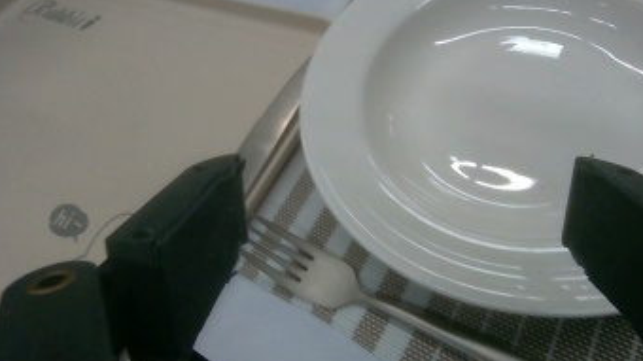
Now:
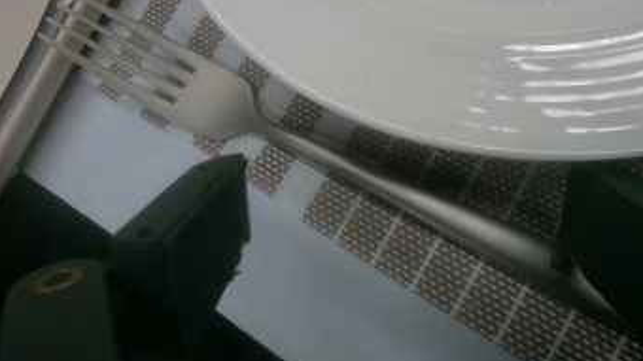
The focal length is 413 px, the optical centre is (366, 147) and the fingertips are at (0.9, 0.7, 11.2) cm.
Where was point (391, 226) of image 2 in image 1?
out of view
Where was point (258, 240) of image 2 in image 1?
out of view
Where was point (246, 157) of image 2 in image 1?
[354, 321]
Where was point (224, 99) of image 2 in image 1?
[334, 278]
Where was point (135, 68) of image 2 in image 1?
[270, 254]
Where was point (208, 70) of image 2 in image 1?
[322, 258]
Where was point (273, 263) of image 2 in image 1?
out of view
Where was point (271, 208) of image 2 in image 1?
[370, 360]
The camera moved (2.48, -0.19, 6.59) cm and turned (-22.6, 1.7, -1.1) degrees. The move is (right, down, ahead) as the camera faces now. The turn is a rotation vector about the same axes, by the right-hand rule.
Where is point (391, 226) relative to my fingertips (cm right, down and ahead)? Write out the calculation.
In image 1: out of view, so can't triangulate
Estimated depth ≈ 11.6 cm
Right of the camera = (x - centre x) * depth / focal length = (391 - 366) * 11.6 / 413 = 0.7 cm
Down from the camera = (y - centre y) * depth / focal length = (226 - 147) * 11.6 / 413 = 2.2 cm
From the fingertips = (right, down, depth) - fingertips = (0.7, 2.2, 11.6) - (0.9, 0.7, 11.2) = (-0.2, 1.5, 0.4) cm
If I closed now, would that point be between the fingertips? maybe
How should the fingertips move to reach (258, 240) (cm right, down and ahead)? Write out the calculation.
In image 1: out of view, so can't triangulate
Estimated depth ≈ 12.5 cm
Right of the camera = (x - centre x) * depth / focal length = (258 - 366) * 12.5 / 413 = -3.3 cm
Down from the camera = (y - centre y) * depth / focal length = (240 - 147) * 12.5 / 413 = 2.8 cm
From the fingertips = (right, down, depth) - fingertips = (-3.3, 2.8, 12.5) - (0.9, 0.7, 11.2) = (-4.2, 2.1, 1.3) cm
If I closed now, would that point be between the fingertips? no
